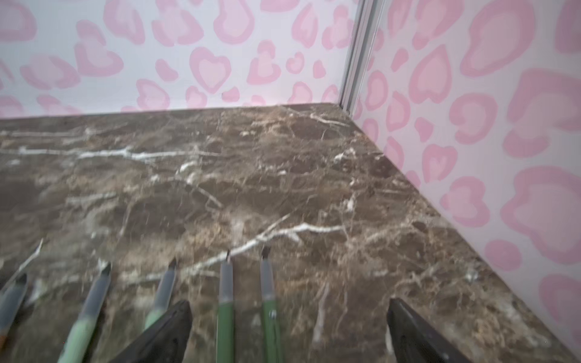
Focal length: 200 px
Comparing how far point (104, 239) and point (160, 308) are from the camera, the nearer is point (160, 308).
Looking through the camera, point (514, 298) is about one hundred eighty-one millimetres away.
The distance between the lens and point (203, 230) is two hundred eight millimetres.
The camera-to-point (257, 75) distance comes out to four hundred seventeen millimetres.
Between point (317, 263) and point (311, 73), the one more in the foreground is point (317, 263).
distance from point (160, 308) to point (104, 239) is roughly ninety-eight millimetres
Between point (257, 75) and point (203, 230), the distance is three hundred twenty-six millimetres.
